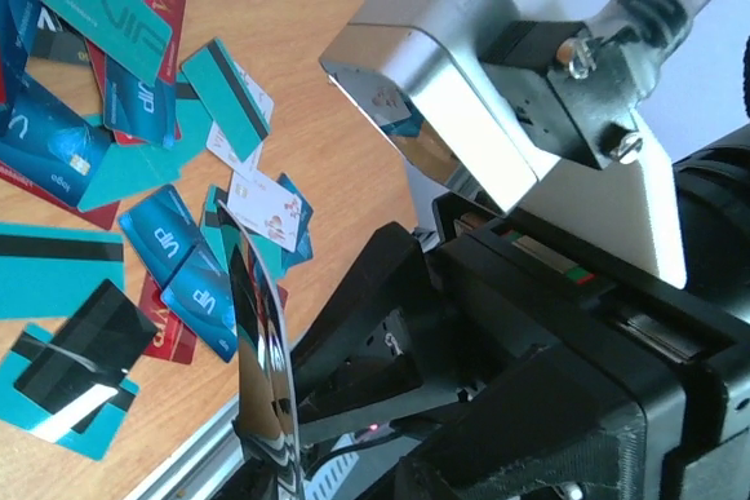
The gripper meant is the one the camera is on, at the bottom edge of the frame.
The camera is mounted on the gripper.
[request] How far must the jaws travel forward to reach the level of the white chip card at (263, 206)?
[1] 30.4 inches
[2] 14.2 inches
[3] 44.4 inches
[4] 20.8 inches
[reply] [2] 14.2 inches
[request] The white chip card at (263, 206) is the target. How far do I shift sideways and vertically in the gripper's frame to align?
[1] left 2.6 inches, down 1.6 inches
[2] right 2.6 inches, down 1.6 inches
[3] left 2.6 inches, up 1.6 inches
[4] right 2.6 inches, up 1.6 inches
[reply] [1] left 2.6 inches, down 1.6 inches
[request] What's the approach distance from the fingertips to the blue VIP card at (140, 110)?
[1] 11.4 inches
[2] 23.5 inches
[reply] [1] 11.4 inches
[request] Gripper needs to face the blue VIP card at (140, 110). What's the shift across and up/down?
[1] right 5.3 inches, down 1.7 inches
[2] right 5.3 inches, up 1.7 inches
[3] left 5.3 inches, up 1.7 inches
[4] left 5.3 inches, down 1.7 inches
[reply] [3] left 5.3 inches, up 1.7 inches
